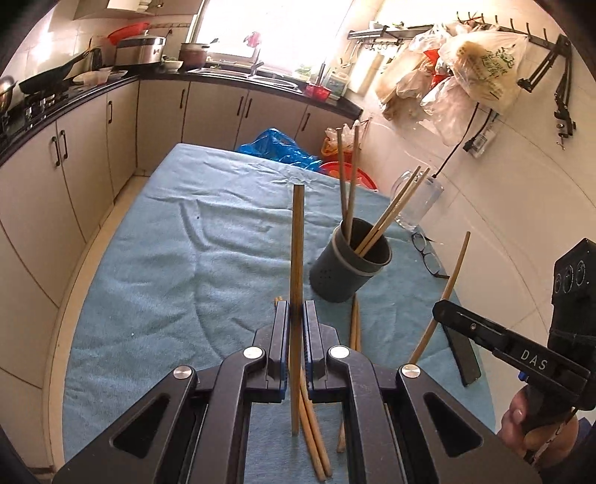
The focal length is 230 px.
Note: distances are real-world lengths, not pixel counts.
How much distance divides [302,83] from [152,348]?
179.9 centimetres

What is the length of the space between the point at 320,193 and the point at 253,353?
476mm

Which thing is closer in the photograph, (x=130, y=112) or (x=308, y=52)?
(x=130, y=112)

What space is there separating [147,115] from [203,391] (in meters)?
1.604

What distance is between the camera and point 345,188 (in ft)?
0.815

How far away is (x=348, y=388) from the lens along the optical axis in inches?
2.43

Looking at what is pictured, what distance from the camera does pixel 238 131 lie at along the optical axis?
49.70 inches

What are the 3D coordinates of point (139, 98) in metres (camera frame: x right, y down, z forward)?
(-0.968, -0.924, 0.936)

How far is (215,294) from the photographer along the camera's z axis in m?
0.265

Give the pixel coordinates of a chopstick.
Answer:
(297, 245)

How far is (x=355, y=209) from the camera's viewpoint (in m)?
0.526

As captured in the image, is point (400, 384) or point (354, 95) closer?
point (400, 384)

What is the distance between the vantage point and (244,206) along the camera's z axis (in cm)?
39.2

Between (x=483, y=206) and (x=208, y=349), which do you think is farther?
(x=483, y=206)

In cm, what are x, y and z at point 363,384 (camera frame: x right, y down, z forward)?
(2.1, 4.3, 6.1)

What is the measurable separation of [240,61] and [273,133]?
117.6cm

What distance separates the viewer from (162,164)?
0.393m

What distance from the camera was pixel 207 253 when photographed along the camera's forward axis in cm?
30.0
